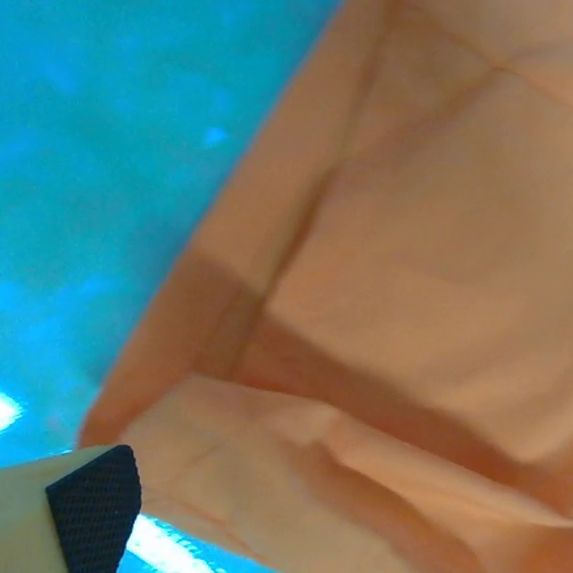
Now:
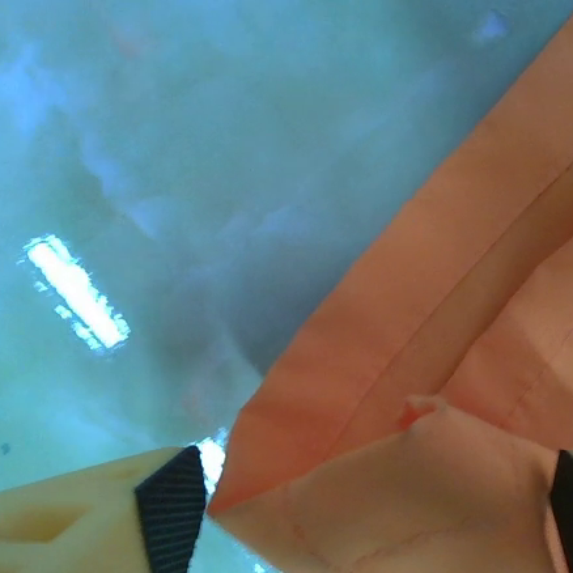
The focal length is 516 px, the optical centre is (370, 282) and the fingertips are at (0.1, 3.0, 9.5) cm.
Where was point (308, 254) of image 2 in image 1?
[118, 301]
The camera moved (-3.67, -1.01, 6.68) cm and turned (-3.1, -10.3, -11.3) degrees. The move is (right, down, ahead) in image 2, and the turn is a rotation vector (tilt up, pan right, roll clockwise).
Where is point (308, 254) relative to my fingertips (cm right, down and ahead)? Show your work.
Match in image 1: (118, 301)
Lens distortion: small
With the camera's turn undone = (118, 301) rotated by (3.1, 10.3, 11.3) degrees = (228, 235)
Disparity in x = 228 - 308 = -80 px
Pixels from centre = 228 - 370 = -142 px
Depth = (focal length · move right - pixels from centre · move ahead) / disparity = (516 · (-3.67) - (-142) · 6.68) / (-80) = (-1893.72 - (-948.56)) / (-80) = -945.16 / (-80) = 11.8 cm
Right of the camera = (x - centre x) · depth / focal length = (308 - 370) · 11.8 / 516 = -1.4 cm
Down from the camera = (y - centre y) · depth / focal length = (254 - 282) · 11.8 / 516 = -0.6 cm
Offset = (right, down, depth) - fingertips = (-1.4, -0.6, 11.8) - (0.1, 3.0, 9.5) = (-1.5, -3.6, 2.3) cm
Would the fingertips close on that exact spot? no
